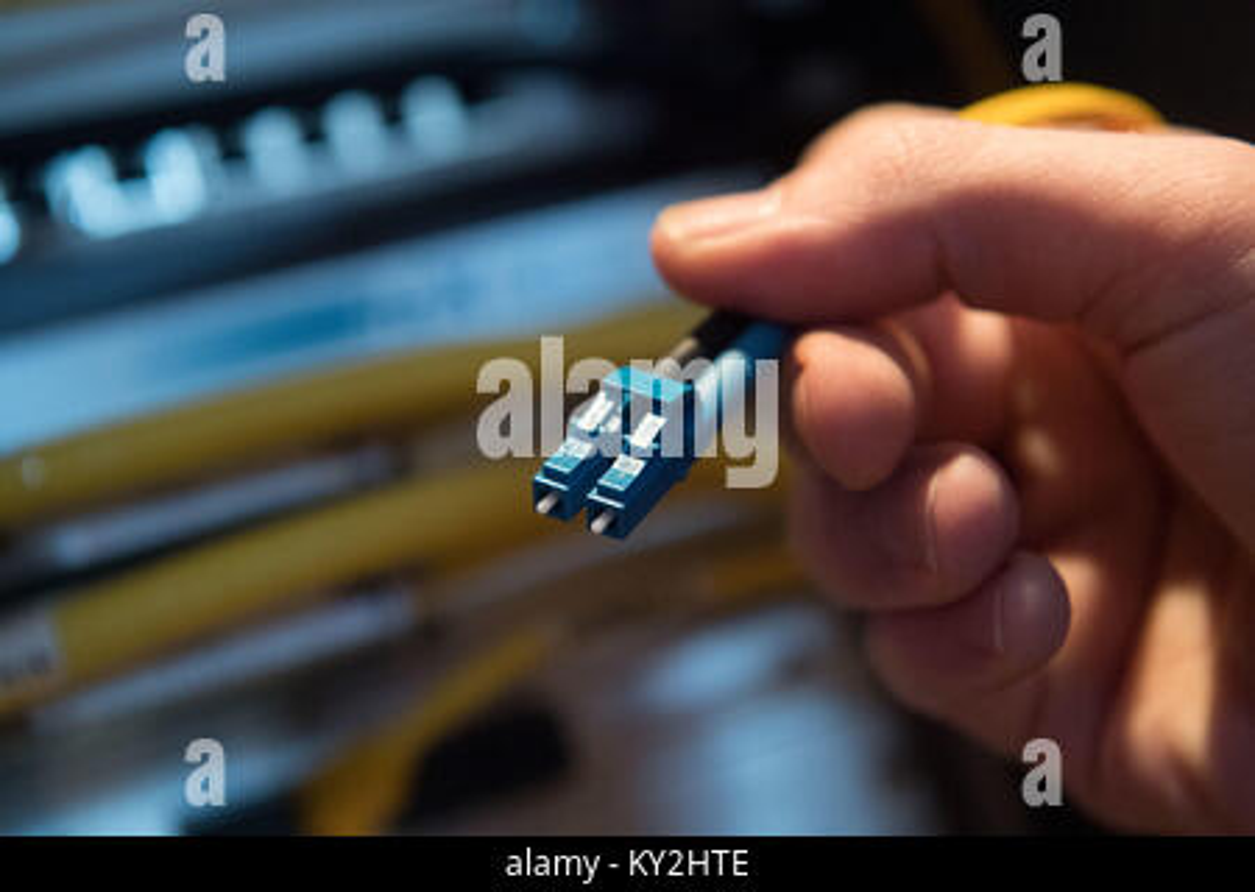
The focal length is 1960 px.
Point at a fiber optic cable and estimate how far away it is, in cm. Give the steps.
Location: (684, 408)
Edge pixels: (539, 508), (1114, 90)
Span in the image = √((1114 - 539)² + (508 - 90)²) = 711 px
True span ≈ 9.5 cm
Distance = focal length · true span / span in the image = 1960 · 9.5 / 711 = 26.2 cm
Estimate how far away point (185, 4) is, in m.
0.38
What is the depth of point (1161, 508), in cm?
34.3
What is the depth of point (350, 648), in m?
0.36
